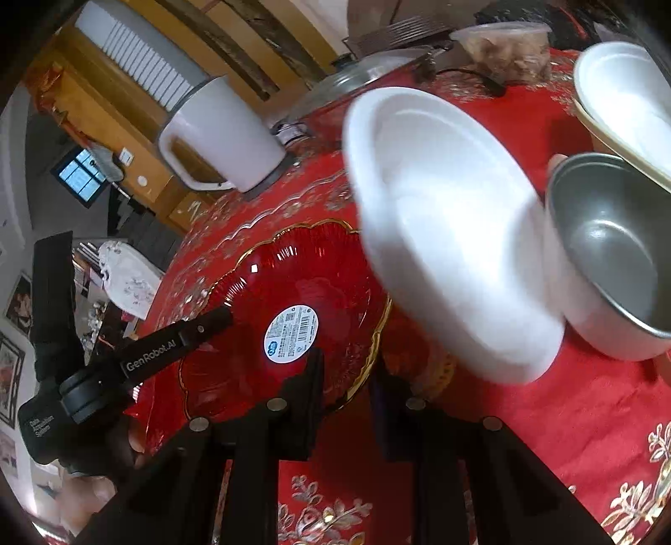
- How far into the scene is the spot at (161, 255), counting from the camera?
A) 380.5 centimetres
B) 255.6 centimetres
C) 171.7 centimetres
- B
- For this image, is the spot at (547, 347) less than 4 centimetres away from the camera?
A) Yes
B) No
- B
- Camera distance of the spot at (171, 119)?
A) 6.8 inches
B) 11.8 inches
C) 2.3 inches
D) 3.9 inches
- B
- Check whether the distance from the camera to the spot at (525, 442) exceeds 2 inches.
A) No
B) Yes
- B
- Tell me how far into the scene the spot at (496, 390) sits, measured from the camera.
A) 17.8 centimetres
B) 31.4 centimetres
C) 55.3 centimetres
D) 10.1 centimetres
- D
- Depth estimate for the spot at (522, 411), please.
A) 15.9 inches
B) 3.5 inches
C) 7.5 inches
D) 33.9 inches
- B
